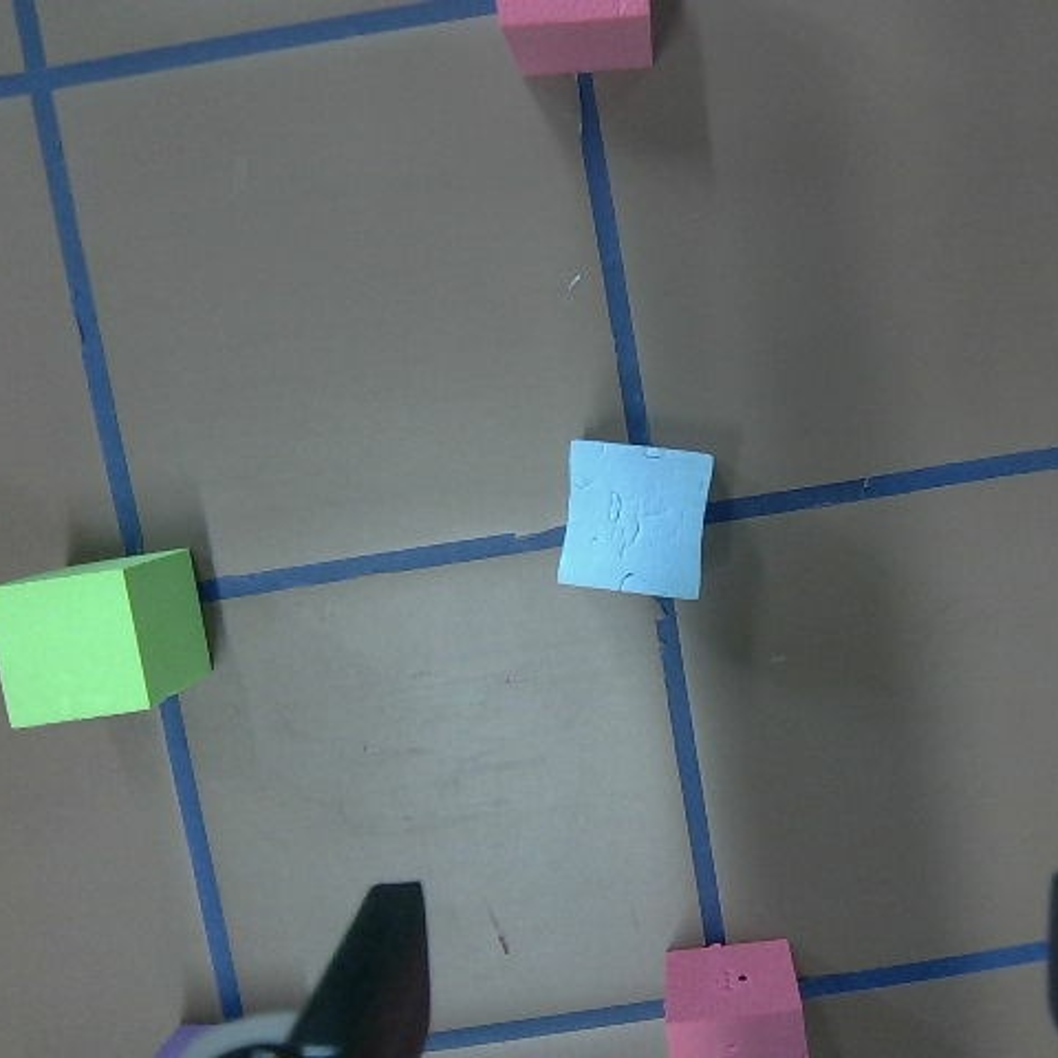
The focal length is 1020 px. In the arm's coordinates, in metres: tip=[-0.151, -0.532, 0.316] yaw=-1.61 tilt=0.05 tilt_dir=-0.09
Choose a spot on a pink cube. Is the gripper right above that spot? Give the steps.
Pink cube: pixel (730, 997)
Where the gripper would land: (682, 613)
Error right in the image ~ 0.019 m
Error up in the image ~ -0.171 m
Image right, in the arm's axes = (cos(yaw), sin(yaw)) = (cos(-1.61), sin(-1.61)) = (-0.039, -0.999)
Image up, in the arm's axes = (-sin(yaw), cos(yaw)) = (0.999, -0.039)
Move = error right * image right + error up * image up = 0.019 * (-0.039, -0.999) + (-0.171) * (0.999, -0.039) = (-0.172, -0.012) m
Target = tip + move = (-0.151, -0.532) + (-0.172, -0.012) = (-0.323, -0.544) m
Length of the move = sqrt((-0.172)**2 + (-0.012)**2) = 0.172 m
Lined up (within 0.02 m)? 0.172 >= 0.02, so no
